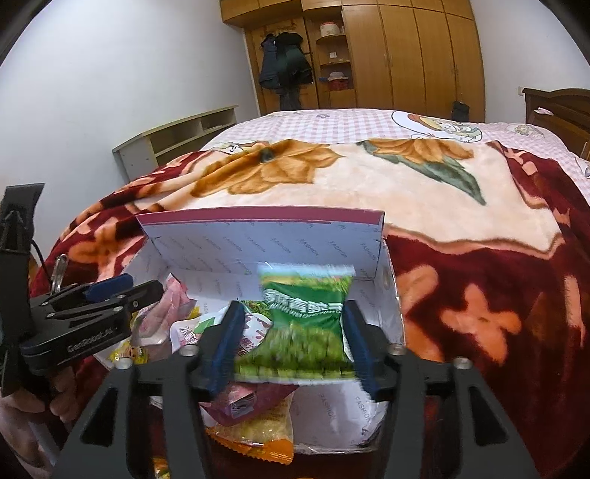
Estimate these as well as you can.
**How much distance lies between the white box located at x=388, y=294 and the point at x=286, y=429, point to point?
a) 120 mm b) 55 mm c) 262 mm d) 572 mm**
a)

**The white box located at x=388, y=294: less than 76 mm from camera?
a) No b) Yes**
a)

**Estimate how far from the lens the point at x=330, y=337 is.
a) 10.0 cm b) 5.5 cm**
a)

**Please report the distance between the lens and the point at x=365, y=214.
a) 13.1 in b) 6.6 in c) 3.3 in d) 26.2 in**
b)

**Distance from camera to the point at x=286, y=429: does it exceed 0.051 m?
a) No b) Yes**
b)

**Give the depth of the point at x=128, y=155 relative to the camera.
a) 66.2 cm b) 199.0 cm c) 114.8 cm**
c)

